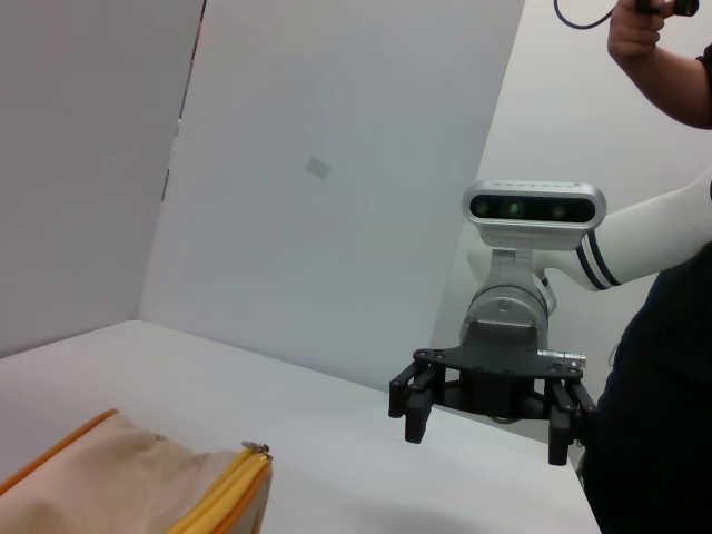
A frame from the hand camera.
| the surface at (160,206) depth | 88.7 centimeters. |
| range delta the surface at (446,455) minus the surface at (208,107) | -18.5 centimeters. |
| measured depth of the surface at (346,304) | 85.4 centimeters. |
